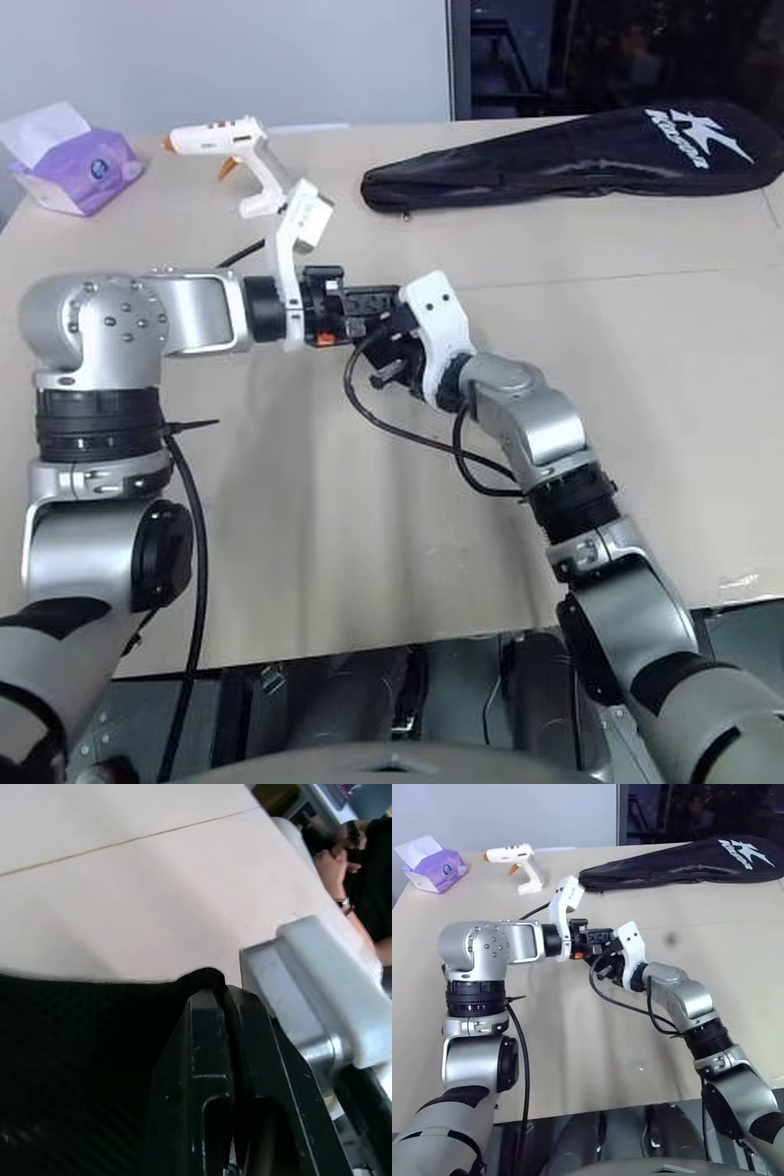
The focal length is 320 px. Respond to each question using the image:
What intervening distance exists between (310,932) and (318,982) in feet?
0.059

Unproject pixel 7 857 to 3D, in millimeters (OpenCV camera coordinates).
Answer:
(-125, -81, 209)

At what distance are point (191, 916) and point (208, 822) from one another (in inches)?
7.51

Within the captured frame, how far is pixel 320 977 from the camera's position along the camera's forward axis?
8.2cm

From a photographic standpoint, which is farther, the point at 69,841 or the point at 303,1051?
the point at 69,841

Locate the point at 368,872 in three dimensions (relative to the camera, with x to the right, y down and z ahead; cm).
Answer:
(50.9, -31.9, 95.1)

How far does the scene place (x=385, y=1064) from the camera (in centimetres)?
7.8

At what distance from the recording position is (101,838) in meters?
0.276

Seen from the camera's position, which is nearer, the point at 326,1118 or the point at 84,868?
the point at 326,1118

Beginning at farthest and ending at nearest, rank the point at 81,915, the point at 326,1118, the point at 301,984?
the point at 81,915 > the point at 301,984 > the point at 326,1118

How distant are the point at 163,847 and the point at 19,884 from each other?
0.546 ft

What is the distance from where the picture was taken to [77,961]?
0.674 ft

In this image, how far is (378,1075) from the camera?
0.260 feet

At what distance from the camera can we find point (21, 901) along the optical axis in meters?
0.201

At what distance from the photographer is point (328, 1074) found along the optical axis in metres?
0.077

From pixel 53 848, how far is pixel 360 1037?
9.69 inches

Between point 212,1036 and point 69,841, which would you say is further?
point 69,841

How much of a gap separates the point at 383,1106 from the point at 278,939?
0.165 ft

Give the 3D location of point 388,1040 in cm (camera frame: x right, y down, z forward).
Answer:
(4.5, 1.4, 7.4)

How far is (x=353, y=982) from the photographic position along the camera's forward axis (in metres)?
0.083

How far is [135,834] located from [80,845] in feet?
0.236

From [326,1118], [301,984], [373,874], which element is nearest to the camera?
[326,1118]

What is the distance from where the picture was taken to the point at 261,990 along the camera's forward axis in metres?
0.086
